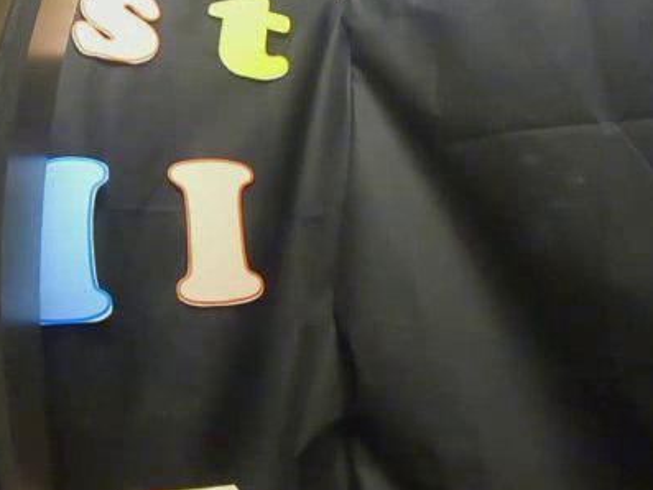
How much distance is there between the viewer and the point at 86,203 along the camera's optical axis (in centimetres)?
73.2

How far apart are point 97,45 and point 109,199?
1.146 feet

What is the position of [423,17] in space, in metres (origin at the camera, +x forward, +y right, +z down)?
(0.983, 0.203, -0.544)

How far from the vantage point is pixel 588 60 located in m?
0.695

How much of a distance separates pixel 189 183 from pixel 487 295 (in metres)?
0.554

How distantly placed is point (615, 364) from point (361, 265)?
20.21 inches

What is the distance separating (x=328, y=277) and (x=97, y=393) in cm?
50.5

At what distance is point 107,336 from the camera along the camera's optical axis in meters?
0.773

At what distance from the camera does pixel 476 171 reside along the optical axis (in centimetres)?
84.4

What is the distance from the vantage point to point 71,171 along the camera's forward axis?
723 mm

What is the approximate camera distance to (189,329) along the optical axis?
2.829 ft

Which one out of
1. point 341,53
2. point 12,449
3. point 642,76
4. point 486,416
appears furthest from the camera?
point 341,53

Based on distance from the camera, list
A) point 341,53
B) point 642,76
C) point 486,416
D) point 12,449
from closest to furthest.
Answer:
point 12,449 < point 642,76 < point 486,416 < point 341,53

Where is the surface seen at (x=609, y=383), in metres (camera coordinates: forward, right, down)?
(0.631, 0.400, 0.208)

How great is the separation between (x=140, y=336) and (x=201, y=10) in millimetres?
787

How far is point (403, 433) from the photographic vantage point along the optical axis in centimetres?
86.6

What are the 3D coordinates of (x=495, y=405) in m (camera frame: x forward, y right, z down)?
(0.756, 0.270, 0.279)

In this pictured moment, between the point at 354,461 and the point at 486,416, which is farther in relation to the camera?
the point at 354,461

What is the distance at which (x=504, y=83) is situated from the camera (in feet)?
2.671

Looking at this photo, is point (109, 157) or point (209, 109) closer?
point (109, 157)

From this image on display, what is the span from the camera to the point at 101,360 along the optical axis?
0.760 metres

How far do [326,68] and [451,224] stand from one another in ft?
1.787

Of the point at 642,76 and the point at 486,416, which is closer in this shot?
the point at 642,76
